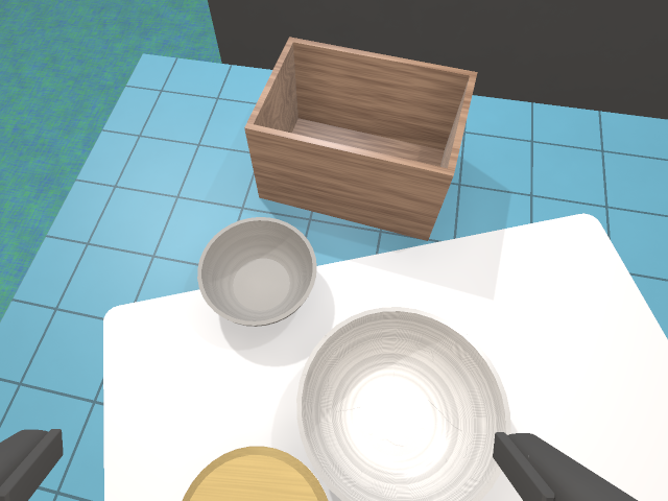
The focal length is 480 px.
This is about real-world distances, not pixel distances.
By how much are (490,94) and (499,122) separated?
0.979 ft

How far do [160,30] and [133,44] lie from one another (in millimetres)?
110

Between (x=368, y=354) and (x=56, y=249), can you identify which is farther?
(x=56, y=249)

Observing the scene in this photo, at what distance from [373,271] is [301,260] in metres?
0.058

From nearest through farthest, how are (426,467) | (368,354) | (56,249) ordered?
1. (426,467)
2. (368,354)
3. (56,249)

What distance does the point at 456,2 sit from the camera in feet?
1.993

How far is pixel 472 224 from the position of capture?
404 mm

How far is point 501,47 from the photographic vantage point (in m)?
0.652

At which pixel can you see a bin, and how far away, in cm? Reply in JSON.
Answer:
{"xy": [361, 118], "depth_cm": 42.9}

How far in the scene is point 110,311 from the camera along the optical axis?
0.362 meters

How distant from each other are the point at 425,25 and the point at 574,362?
47.4 cm

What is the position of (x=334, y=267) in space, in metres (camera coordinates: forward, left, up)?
(0.383, 0.000, -0.014)

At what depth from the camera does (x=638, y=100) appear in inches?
27.19

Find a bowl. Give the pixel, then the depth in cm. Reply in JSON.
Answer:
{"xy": [401, 409], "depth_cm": 33.0}

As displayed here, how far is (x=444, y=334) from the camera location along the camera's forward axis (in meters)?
0.325

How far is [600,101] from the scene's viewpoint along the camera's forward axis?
2.304 ft

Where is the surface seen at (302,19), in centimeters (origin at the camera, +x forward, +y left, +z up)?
(66.3, 4.4, 31.7)

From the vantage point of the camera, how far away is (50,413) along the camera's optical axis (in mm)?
326
